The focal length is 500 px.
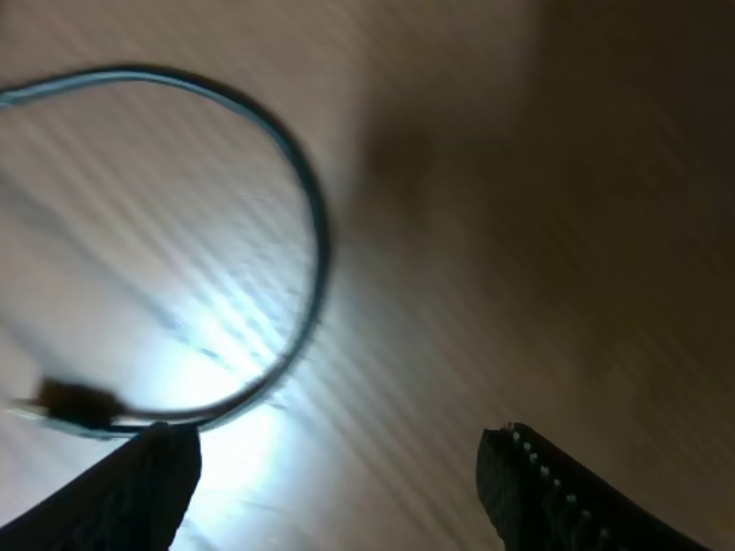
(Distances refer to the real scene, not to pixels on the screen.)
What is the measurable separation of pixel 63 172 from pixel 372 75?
0.350 feet

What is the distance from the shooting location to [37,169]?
0.523ft

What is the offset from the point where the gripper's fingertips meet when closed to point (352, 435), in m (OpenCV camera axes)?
(0.001, 0.024, 0.084)

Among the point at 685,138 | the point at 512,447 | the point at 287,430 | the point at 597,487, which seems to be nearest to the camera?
the point at 597,487

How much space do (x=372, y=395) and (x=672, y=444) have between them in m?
0.107

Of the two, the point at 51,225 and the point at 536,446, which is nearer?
the point at 536,446

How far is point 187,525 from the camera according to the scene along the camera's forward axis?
0.188m

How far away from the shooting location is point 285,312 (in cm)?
16.9

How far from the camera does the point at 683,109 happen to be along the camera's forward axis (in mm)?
155

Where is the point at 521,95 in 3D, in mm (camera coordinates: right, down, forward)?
(47, -55, 154)

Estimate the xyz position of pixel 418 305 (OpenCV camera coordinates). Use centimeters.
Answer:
(1.7, 1.0, 16.9)

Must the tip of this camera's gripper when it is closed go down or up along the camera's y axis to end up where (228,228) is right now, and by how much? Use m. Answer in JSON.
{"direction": "up", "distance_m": 0.049}

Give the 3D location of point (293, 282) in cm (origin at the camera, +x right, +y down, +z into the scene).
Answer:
(-2.5, 0.2, 16.7)

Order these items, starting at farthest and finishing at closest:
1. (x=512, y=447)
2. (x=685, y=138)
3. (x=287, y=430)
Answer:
(x=287, y=430), (x=685, y=138), (x=512, y=447)

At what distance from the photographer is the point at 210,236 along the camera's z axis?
16.4cm

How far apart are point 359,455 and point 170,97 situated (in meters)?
0.138

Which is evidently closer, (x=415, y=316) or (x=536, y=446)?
(x=536, y=446)

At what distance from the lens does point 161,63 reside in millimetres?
152

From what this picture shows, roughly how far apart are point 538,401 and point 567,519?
0.359 ft

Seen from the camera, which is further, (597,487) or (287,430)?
(287,430)

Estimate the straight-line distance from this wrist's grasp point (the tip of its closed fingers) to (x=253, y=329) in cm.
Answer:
8.4

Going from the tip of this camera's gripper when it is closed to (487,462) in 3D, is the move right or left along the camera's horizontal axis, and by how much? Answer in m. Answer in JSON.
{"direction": "right", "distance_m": 0.030}

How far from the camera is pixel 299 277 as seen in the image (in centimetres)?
16.7

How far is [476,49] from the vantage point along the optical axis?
152mm

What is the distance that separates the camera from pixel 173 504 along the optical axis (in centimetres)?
9.2

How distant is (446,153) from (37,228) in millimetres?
140
